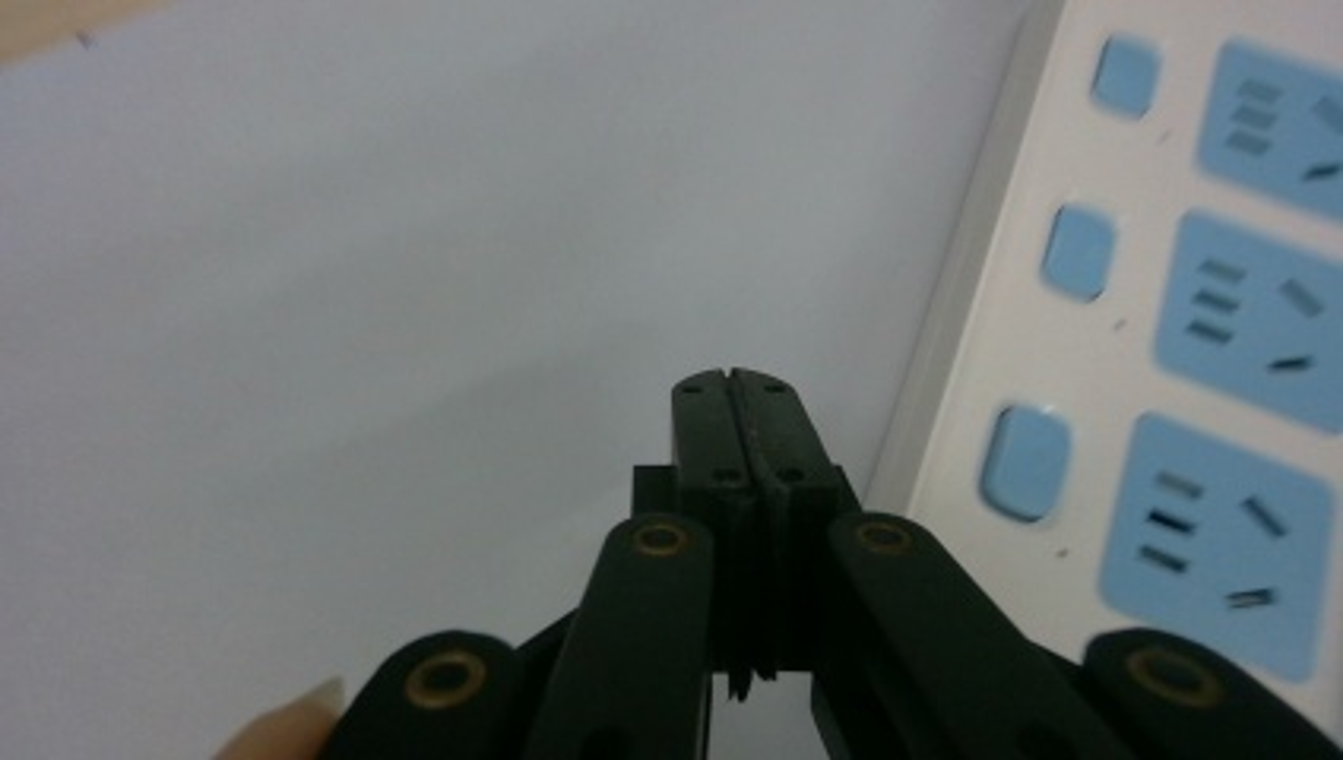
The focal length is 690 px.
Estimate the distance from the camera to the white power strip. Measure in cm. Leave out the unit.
11.7
